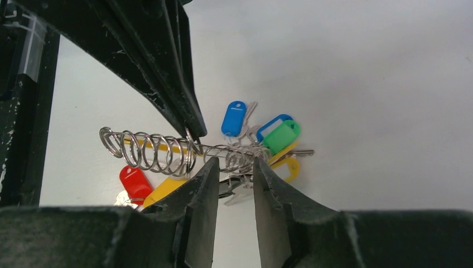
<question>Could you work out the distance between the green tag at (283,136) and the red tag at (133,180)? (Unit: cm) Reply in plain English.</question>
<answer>The real-world distance between the green tag at (283,136) and the red tag at (133,180) is approximately 16cm.</answer>
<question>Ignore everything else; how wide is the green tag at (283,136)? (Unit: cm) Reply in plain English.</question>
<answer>From the image, the width of the green tag at (283,136) is estimated at 2cm.</answer>
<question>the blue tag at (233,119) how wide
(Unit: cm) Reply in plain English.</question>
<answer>A grasp on the blue tag at (233,119) requires a jaw opening of about 2cm.</answer>
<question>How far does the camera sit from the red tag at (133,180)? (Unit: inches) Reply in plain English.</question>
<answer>Along the camera's viewing axis, the red tag at (133,180) is 10in out.</answer>
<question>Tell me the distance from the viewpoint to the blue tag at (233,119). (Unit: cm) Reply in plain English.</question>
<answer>In this image, the depth of the blue tag at (233,119) is roughly 27cm.</answer>
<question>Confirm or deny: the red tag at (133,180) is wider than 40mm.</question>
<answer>No</answer>
